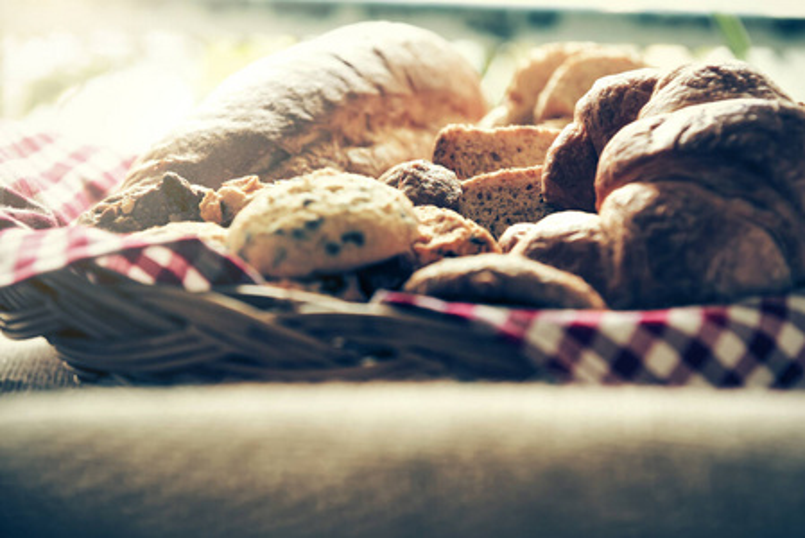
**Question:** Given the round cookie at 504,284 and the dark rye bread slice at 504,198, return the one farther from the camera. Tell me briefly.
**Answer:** The dark rye bread slice is the more distant one.

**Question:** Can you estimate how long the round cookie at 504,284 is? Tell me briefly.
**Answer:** Approximately 72 millimetres.

